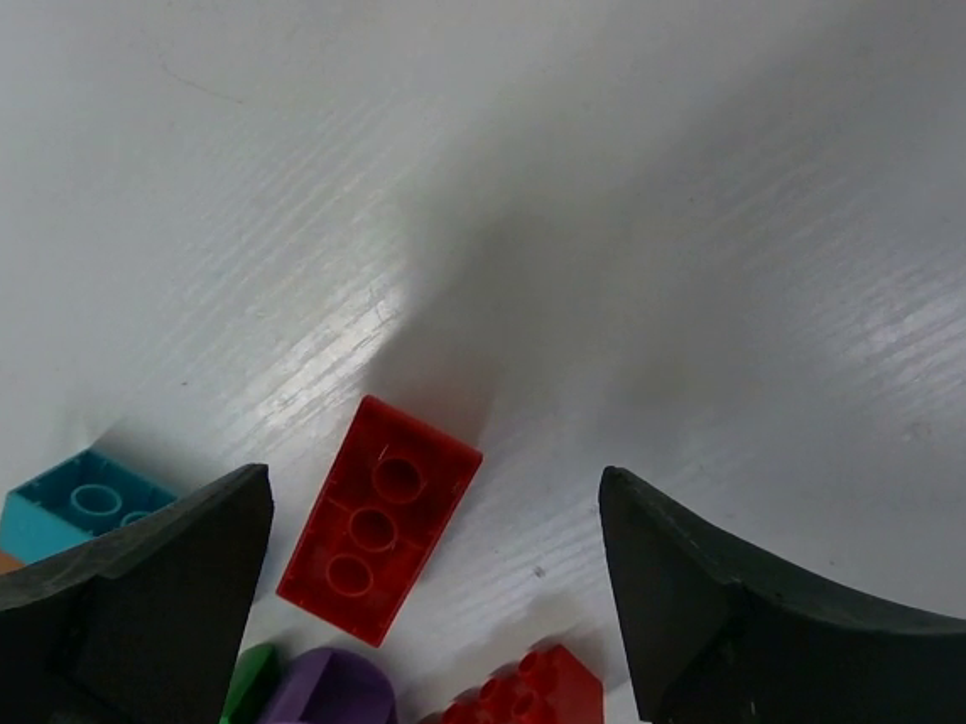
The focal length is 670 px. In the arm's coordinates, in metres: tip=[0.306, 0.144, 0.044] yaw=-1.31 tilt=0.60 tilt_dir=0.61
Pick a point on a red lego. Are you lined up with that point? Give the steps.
Red lego: pixel (401, 473)
Where the gripper would land, going straight down: (444, 467)
Error right in the image ~ -0.011 m
Error up in the image ~ -0.002 m
Image right, in the arm's axes = (cos(yaw), sin(yaw)) = (cos(-1.31), sin(-1.31)) = (0.258, -0.966)
Image up, in the arm's axes = (-sin(yaw), cos(yaw)) = (0.966, 0.258)
Move = error right * image right + error up * image up = -0.011 * (0.258, -0.966) + (-0.002) * (0.966, 0.258) = (-0.005, 0.010) m
Goal = tip + move = (0.306, 0.144) + (-0.005, 0.010) = (0.301, 0.154) m
Distance to move = sqrt((-0.005)**2 + 0.010**2) = 0.011 m
Lined up (within 0.02 m)? 0.011 < 0.02, so yes
